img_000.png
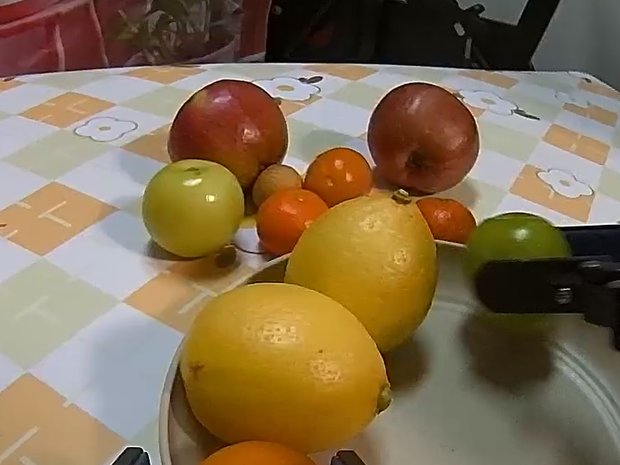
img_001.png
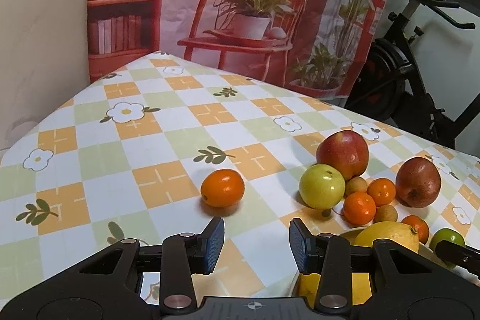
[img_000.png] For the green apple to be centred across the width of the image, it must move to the right.
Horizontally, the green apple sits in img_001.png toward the right.
